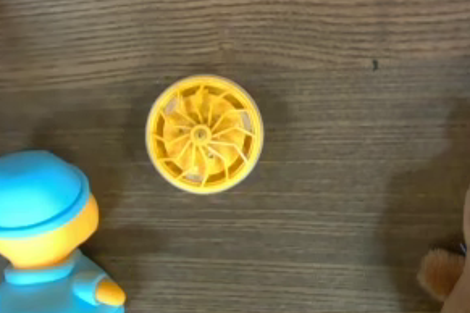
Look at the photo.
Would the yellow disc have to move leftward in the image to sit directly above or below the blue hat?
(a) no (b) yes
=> b
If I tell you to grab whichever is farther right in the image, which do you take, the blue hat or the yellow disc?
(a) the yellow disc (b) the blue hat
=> a
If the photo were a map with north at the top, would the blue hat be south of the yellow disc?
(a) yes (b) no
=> a
